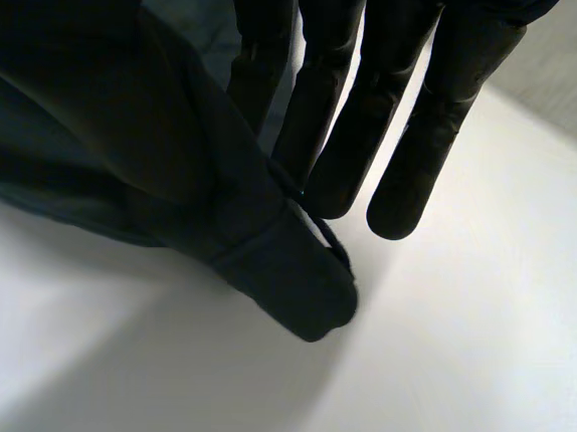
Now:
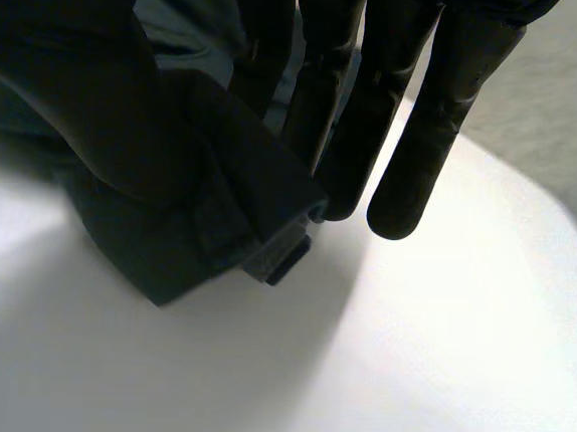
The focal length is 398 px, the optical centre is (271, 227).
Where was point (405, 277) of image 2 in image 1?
[466, 267]
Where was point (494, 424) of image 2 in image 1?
[532, 404]
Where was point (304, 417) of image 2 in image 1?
[357, 360]
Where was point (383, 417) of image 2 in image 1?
[425, 375]
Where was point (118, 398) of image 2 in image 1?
[224, 320]
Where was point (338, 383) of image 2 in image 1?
[389, 341]
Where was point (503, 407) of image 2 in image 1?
[546, 393]
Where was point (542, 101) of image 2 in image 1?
out of view
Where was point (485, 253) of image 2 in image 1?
[555, 256]
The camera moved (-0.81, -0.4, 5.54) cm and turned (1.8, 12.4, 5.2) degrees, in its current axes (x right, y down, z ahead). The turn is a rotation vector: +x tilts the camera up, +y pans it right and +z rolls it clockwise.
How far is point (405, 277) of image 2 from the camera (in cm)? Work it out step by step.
Same point in image 1: (466, 267)
Lens distortion: small
Corrected for the turn = (466, 267) rotated by (-1.8, -12.4, -5.2) degrees = (372, 263)
Parallax in x = 372 - 405 = -33 px
Pixels from centre = 372 - 271 = 101 px
Depth = (focal length * move right - pixels from centre * move ahead) / parallax = (398 * (-0.81) - 101 * 5.54) / (-33) = (-322.38 - 559.54) / (-33) = -881.92 / (-33) = 26.7 cm
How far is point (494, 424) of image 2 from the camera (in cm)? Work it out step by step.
Same point in image 1: (532, 404)
Lens distortion: small
Corrected for the turn = (532, 404) rotated by (-1.8, -12.4, -5.2) degrees = (438, 380)
Parallax in x = 438 - 494 = -56 px
Pixels from centre = 438 - 271 = 167 px
Depth = (focal length * move right - pixels from centre * move ahead) / parallax = (398 * (-0.81) - 167 * 5.54) / (-56) = (-322.38 - 925.18) / (-56) = -1247.56 / (-56) = 22.3 cm
